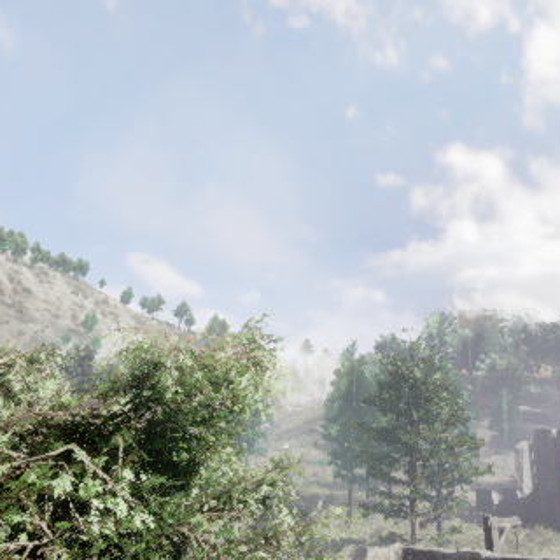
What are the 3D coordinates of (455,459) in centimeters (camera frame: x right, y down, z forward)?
(803, 786, 2516)

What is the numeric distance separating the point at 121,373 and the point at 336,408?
131 feet

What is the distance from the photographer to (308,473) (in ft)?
203

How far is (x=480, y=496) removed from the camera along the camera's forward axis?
135 ft

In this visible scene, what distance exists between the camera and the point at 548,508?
37.9 meters

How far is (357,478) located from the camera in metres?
43.5

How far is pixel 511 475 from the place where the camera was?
57.3 m

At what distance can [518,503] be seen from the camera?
130ft

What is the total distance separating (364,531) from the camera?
37.3m

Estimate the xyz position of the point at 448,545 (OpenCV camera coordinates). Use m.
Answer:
(10.22, 15.32, 33.84)

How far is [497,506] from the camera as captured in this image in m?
40.5

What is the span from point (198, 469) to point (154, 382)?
1489mm

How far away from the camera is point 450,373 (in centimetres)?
3482

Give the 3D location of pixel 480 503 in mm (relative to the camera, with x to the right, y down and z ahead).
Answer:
(14878, 15970, 41158)
